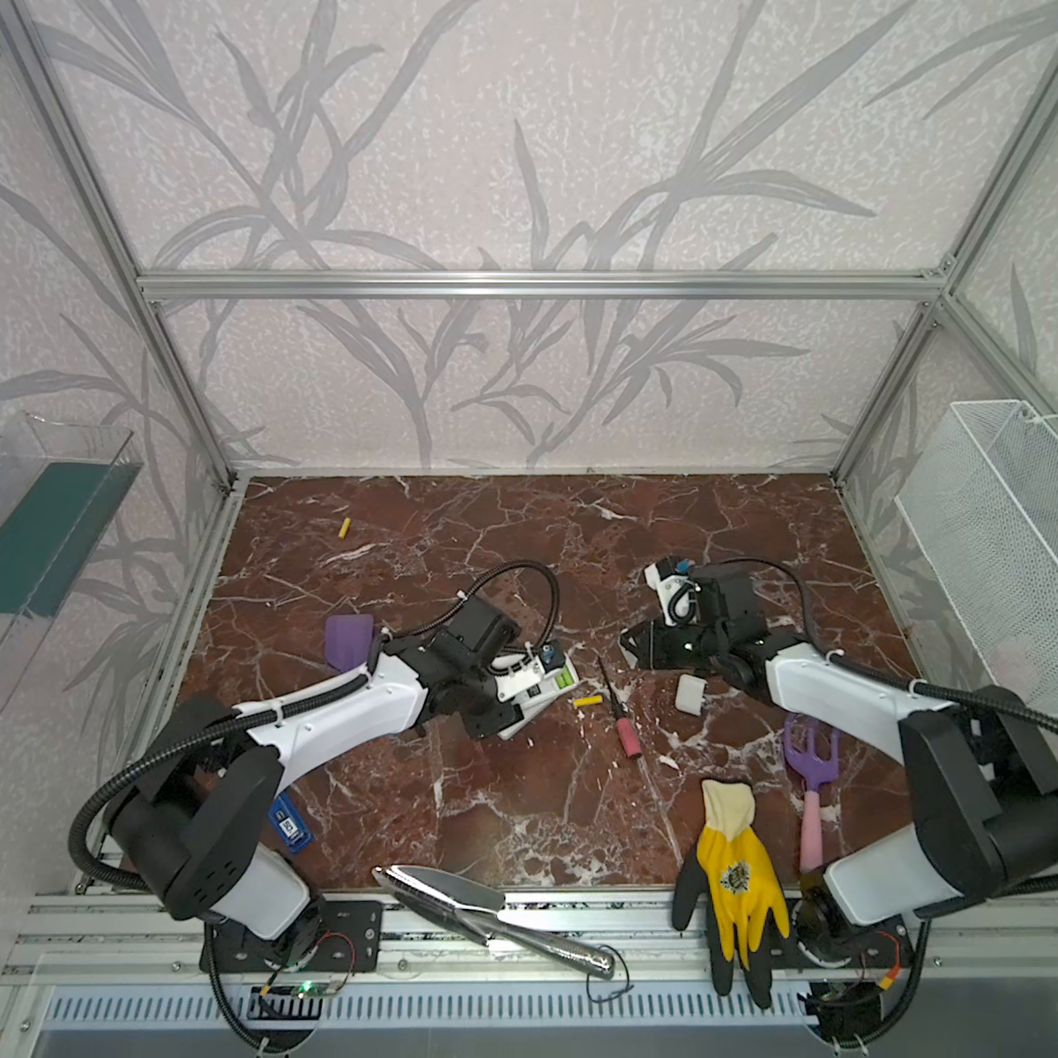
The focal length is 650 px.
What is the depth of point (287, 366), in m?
1.104
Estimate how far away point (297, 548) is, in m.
1.143
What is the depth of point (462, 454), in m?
1.262
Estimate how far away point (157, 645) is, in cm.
106.4
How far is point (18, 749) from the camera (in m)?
0.771
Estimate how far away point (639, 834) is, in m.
0.837
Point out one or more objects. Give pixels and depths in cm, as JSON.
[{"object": "metal garden trowel", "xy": [479, 912], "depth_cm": 78.3}, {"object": "green mat on shelf", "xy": [52, 537], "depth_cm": 66.4}]
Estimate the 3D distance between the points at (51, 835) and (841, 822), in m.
1.015
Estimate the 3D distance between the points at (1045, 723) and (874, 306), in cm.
78.5
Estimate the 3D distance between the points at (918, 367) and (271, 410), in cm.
110.8
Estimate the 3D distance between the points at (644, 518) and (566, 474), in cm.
17.7
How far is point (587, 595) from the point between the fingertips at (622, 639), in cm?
15.7
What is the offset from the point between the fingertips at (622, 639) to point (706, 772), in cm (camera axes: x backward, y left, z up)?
4.0, -10.7, -17.5
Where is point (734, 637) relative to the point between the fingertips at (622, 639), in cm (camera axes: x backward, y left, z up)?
19.3, -9.2, 3.6
